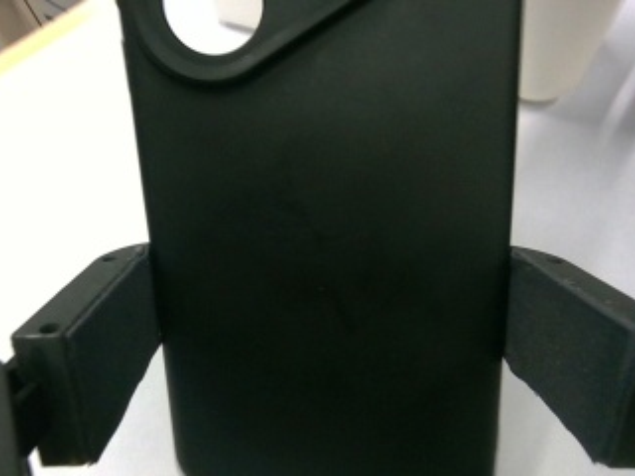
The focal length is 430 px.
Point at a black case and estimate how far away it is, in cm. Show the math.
Pixel: (326, 137)
Edges: (151, 238), (507, 238)
Size in pixels = 507 - 151 = 356 px
Actual size ≈ 7.3 cm
Depth = focal length · actual size / size in pixels = 430 · 7.3 / 356 = 8.8 cm
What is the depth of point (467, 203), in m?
0.084
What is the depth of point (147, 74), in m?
0.081
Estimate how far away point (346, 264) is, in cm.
8.7
